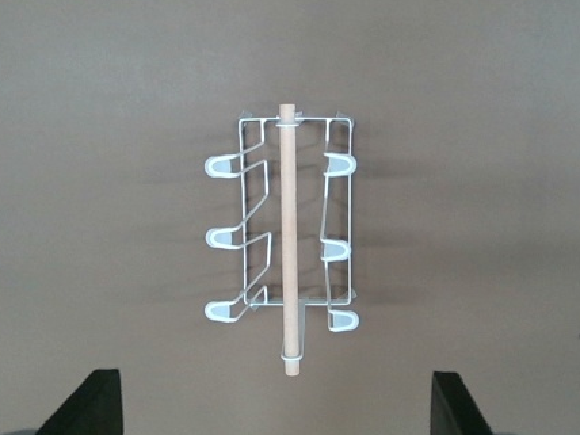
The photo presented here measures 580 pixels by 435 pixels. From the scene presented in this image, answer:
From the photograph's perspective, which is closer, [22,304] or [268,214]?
[268,214]

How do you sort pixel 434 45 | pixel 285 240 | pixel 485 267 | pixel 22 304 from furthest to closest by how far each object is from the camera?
pixel 22 304 → pixel 485 267 → pixel 434 45 → pixel 285 240

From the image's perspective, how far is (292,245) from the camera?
47.4 cm

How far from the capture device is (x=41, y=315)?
691mm

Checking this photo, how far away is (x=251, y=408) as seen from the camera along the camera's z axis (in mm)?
701

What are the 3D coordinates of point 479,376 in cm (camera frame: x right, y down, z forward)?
(24.5, 20.5, 67.3)

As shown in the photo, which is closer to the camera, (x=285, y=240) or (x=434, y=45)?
(x=285, y=240)

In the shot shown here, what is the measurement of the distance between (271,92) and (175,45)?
125mm

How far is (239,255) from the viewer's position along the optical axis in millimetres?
661

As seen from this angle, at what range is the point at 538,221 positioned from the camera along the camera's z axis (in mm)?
629

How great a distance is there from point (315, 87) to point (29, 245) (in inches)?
16.14

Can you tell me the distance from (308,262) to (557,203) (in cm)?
31.2

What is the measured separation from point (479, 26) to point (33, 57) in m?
0.525

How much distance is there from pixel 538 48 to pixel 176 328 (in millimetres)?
558

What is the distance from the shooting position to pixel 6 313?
69.4 cm

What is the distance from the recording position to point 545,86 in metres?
0.598

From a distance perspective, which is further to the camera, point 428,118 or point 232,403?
point 232,403

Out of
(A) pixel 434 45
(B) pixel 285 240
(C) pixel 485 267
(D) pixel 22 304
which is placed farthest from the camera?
(D) pixel 22 304

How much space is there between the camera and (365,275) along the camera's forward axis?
0.655 metres

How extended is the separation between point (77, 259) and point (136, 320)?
107mm

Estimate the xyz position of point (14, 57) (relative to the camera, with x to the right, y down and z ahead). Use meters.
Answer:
(-0.328, -0.191, 0.629)

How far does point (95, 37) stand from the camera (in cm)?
61.8

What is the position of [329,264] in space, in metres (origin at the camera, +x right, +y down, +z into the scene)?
(0.050, 0.059, 0.653)
